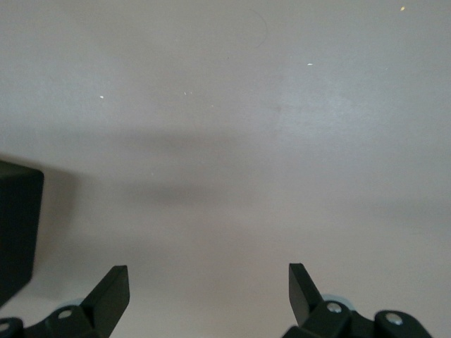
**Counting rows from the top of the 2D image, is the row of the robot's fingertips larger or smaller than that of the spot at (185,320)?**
smaller

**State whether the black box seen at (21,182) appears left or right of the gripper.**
left

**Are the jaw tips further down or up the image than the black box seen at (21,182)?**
down

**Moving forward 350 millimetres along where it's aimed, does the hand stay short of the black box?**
no

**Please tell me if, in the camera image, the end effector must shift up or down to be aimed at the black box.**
up

